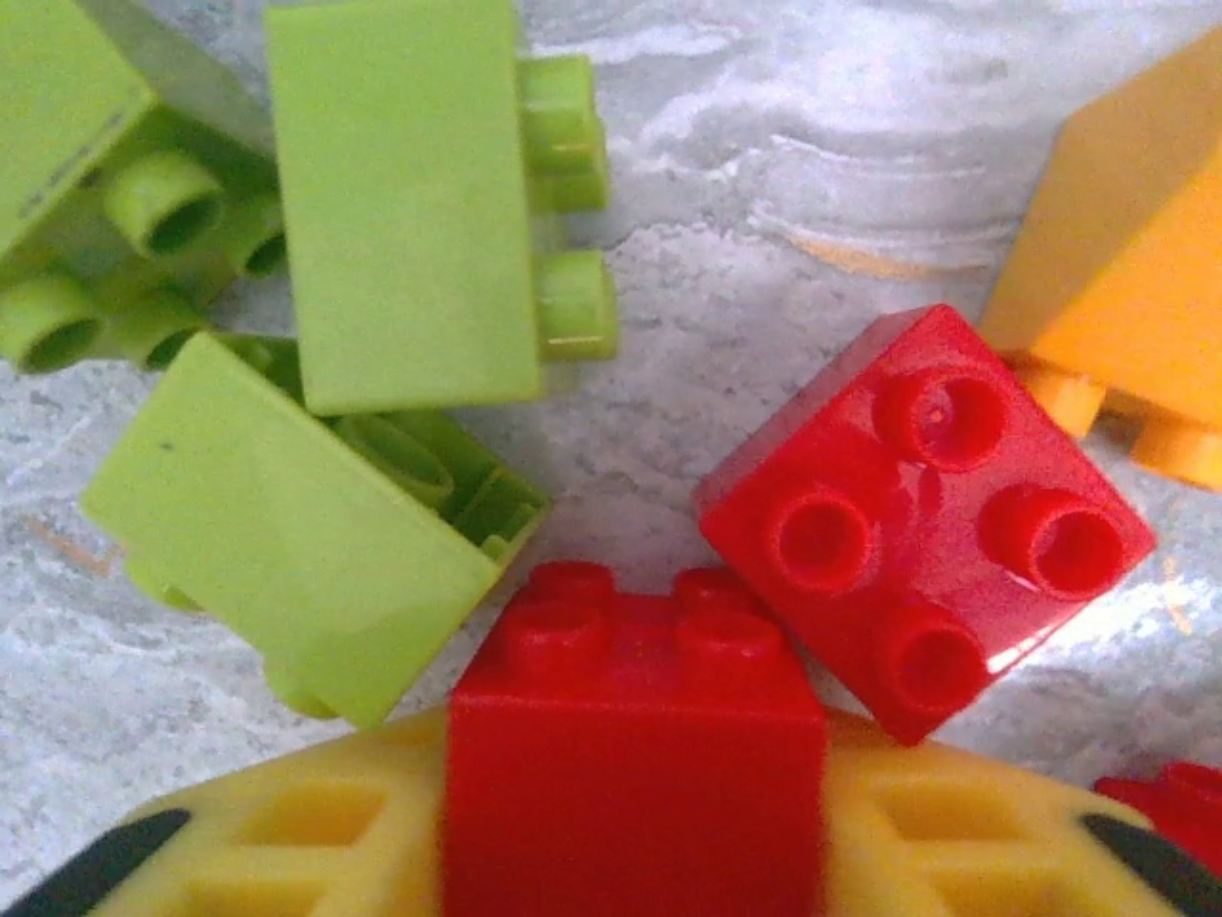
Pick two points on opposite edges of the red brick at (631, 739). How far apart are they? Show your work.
Actual span ≈ 3.2 cm
Edges: (449, 739), (829, 739)
Span in pixels = 829 - 449 = 380 px
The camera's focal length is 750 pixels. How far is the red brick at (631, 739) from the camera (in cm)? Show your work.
Depth = focal length * actual span / span in pixels = 750 * 3.2 / 380 = 6.3 cm
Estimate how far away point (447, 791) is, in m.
0.06
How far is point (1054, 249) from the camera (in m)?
0.07
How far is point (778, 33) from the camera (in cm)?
8.4
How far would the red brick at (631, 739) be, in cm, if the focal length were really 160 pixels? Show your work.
Depth = focal length * actual span / span in pixels = 160 * 3.2 / 380 = 1.3 cm
